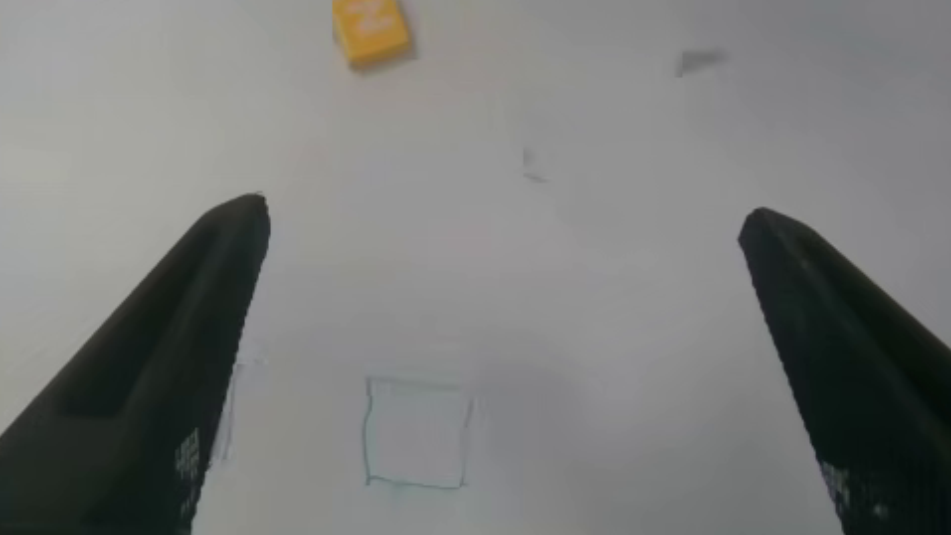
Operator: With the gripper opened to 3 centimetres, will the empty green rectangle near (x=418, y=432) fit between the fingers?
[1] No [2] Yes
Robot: 1
